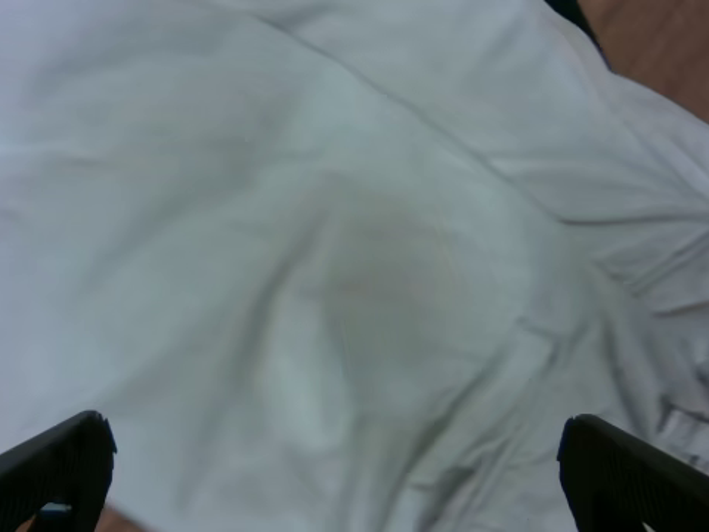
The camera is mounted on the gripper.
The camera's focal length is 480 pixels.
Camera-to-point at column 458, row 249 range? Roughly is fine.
Around 222 mm

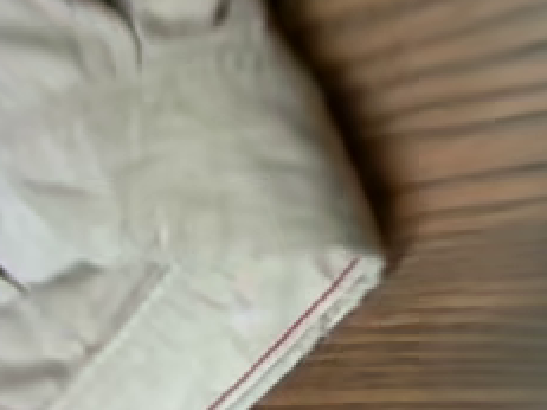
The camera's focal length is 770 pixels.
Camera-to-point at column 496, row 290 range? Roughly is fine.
Around 156 mm

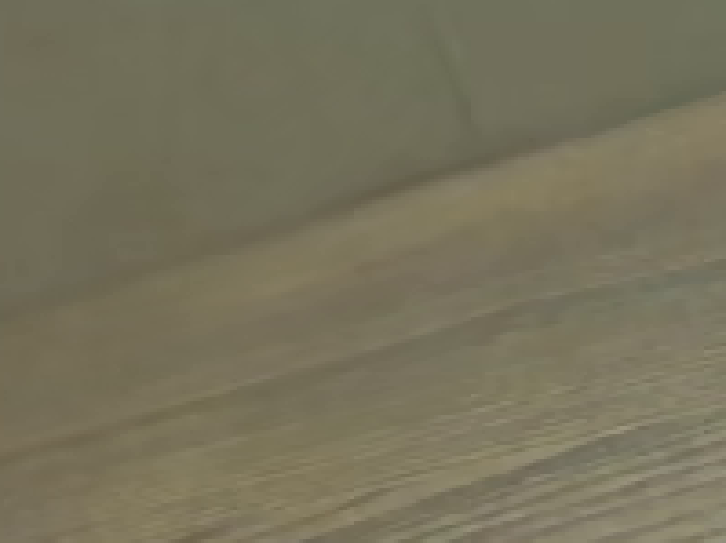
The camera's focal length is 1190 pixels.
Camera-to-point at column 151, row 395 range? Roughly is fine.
Around 574 mm

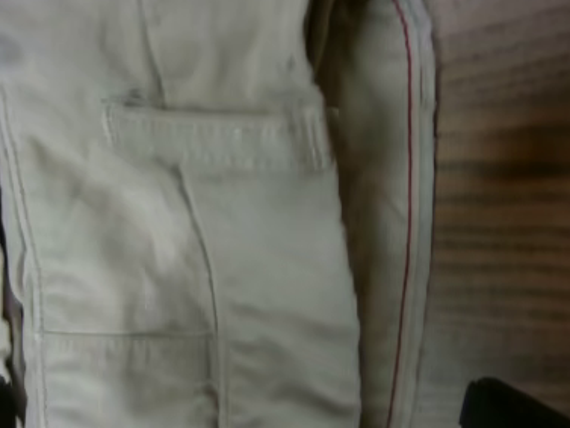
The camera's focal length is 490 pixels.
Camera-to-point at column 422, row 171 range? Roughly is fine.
Around 147 mm

